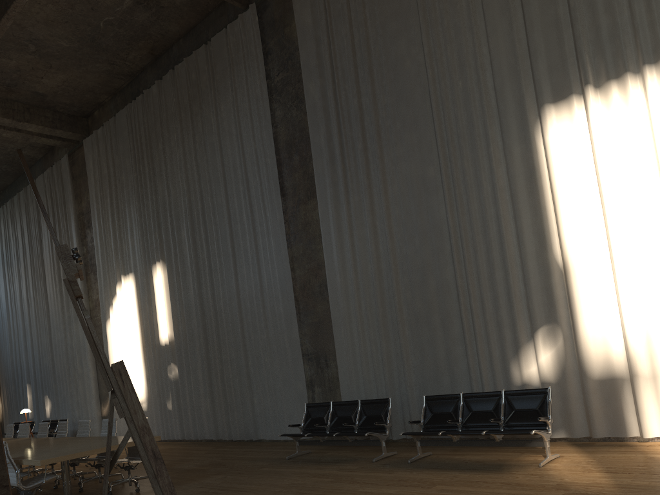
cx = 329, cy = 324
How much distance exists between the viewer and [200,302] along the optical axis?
12716 mm

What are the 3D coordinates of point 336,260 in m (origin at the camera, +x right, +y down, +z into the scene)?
(0.12, -1.11, 9.95)

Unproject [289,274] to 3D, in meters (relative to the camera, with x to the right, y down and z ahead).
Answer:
(-0.77, -0.96, 10.85)

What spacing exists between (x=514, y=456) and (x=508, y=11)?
598 centimetres

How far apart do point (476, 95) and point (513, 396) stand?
432 cm

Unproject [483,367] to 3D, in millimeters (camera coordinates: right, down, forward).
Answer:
(2214, 619, 8159)

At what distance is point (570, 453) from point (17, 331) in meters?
19.5

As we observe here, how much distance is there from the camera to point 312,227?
34.7 ft

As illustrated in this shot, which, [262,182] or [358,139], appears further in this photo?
[262,182]

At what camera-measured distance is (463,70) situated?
8.20 metres

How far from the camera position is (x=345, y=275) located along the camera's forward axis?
990 cm

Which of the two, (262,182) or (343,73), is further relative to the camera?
(262,182)

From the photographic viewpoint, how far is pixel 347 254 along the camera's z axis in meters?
9.92

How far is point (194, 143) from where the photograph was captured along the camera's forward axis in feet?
41.6

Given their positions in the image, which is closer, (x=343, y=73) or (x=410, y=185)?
(x=410, y=185)

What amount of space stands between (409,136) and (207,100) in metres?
5.54

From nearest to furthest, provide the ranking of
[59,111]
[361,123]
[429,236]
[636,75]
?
[636,75], [429,236], [361,123], [59,111]

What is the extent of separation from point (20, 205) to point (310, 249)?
13948mm

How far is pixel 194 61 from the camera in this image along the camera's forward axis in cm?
1251

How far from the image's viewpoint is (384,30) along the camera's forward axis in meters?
9.13

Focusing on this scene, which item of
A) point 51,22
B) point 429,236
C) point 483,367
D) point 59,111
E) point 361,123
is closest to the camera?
point 483,367

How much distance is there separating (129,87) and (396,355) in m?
10.8

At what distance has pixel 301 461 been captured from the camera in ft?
28.7
